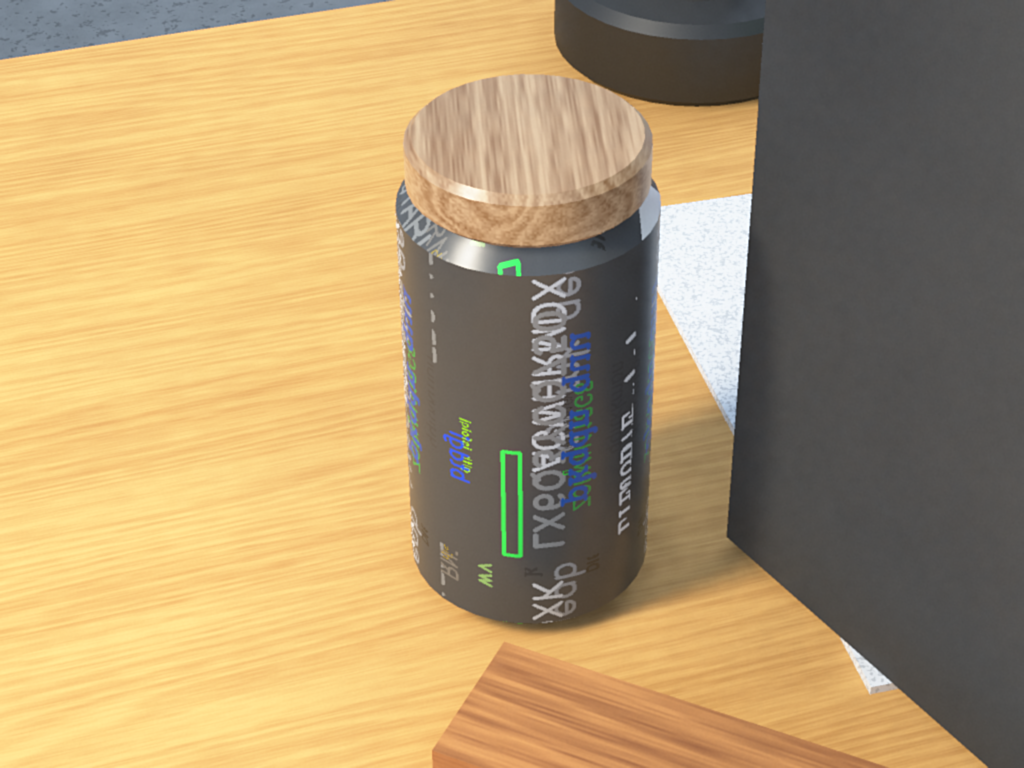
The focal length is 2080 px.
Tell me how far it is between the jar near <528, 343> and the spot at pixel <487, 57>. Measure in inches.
13.5 inches.
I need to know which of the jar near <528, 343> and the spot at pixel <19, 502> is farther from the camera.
The spot at pixel <19, 502>.
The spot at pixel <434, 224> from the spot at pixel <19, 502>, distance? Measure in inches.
7.3 inches.
